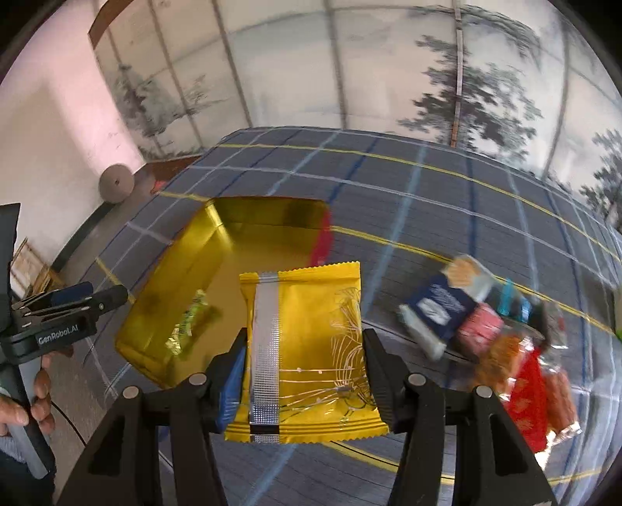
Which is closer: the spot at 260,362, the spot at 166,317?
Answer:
It's the spot at 260,362.
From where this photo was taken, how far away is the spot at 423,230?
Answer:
I'd estimate 0.276 m.
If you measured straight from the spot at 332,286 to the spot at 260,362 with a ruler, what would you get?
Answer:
approx 0.055 m
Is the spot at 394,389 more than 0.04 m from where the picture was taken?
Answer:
Yep.
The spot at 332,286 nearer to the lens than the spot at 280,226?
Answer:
Yep.
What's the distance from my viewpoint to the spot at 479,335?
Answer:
Depth: 0.163 m.
